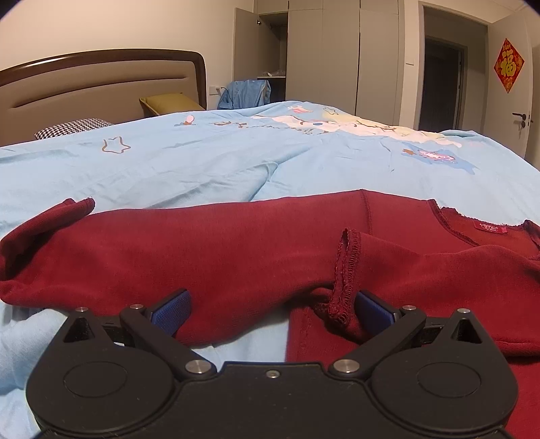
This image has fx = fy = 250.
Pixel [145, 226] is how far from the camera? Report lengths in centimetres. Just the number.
18.0
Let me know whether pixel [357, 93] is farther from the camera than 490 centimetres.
no
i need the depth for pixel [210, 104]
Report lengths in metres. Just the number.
2.227
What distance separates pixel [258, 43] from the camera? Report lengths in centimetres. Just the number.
242.6
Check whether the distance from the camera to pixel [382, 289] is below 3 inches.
no
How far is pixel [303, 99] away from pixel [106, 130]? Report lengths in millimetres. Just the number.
2376
